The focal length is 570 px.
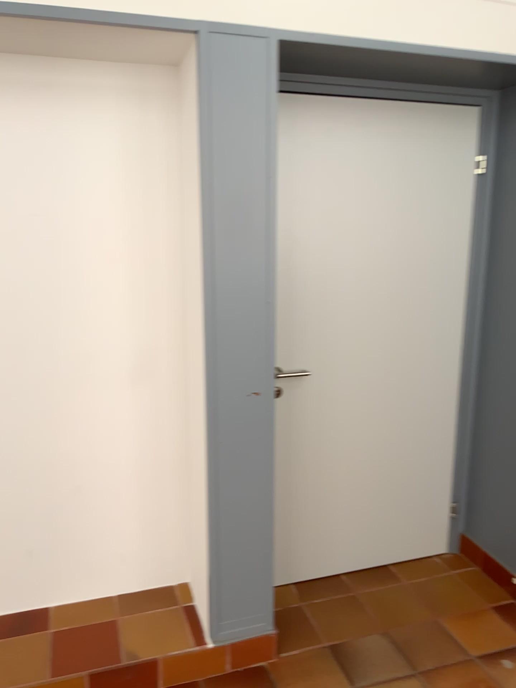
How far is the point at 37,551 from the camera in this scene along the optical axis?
7.27 feet

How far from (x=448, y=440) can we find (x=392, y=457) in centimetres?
31

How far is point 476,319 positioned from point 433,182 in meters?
0.65

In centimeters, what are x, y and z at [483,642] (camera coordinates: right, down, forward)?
(89, 120, 224)

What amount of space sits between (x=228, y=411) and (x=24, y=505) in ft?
2.98

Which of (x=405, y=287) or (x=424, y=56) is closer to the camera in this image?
(x=424, y=56)

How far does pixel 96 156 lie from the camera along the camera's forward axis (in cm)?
202

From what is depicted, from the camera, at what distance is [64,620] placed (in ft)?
7.10

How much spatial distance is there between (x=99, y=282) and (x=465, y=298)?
5.29ft

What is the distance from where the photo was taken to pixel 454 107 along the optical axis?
2.41m

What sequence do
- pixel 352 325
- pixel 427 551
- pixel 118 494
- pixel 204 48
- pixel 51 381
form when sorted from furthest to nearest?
1. pixel 427 551
2. pixel 352 325
3. pixel 118 494
4. pixel 51 381
5. pixel 204 48

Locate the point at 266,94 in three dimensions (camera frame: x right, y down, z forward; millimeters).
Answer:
(30, -781, 1836)

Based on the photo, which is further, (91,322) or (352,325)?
(352,325)

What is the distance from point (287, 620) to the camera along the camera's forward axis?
2.34 m

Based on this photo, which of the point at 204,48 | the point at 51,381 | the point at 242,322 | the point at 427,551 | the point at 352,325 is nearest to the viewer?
the point at 204,48

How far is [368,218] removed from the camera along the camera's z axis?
7.87 feet

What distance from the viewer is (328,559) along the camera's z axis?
8.74 feet

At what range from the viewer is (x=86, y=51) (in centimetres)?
182

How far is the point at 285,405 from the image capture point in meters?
2.44

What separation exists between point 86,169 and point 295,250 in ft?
2.81

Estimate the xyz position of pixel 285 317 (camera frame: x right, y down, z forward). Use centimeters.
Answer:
(12, -8, 237)

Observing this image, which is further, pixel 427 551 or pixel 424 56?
pixel 427 551

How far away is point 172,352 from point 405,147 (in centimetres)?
129
